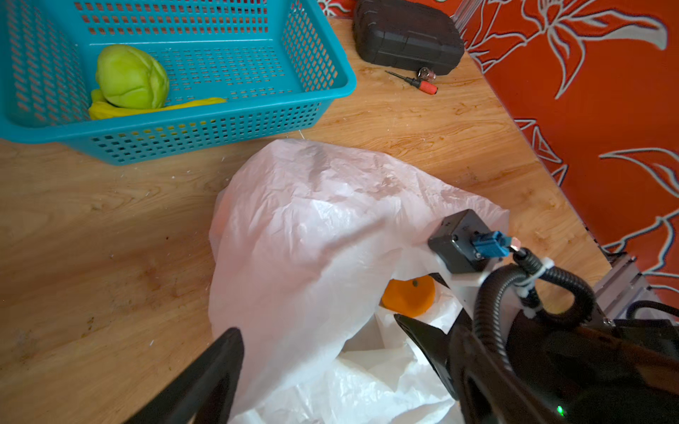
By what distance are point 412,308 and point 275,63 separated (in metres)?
0.443

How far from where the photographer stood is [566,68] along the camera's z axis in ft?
1.846

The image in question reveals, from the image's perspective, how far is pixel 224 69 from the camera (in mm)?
395

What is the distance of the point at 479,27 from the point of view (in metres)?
0.707

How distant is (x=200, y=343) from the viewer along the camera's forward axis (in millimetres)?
257

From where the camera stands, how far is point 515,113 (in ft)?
2.229

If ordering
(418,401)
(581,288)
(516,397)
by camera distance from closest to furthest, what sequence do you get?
(516,397)
(581,288)
(418,401)

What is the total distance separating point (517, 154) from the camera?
56.0 centimetres

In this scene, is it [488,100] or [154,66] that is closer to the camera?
[154,66]

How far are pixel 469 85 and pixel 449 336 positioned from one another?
2.029 feet

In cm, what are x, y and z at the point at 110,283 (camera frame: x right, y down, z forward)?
(-25.0, 8.0, 25.3)

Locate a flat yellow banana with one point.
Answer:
(198,102)

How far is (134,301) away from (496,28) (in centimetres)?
95.1

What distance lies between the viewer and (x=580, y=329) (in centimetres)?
15.6

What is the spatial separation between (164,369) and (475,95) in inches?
29.66

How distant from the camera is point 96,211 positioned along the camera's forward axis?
0.273 meters

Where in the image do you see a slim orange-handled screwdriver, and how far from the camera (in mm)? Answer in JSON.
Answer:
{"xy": [425, 87], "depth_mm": 531}

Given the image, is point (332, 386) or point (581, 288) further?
point (332, 386)

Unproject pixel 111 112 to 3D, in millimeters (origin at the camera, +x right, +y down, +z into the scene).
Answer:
(-281, -102, 286)

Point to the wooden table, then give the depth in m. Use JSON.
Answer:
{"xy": [92, 239], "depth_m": 0.262}
